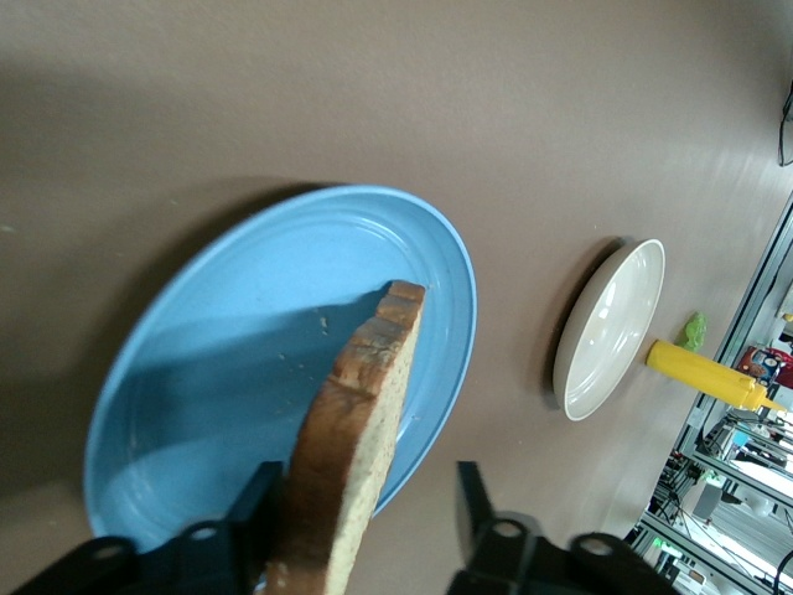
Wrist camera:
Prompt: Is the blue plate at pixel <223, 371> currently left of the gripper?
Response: Yes.

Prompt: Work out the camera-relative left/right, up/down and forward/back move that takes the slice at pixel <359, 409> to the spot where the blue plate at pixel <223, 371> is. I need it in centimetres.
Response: left 6.0, up 0.5, forward 4.9

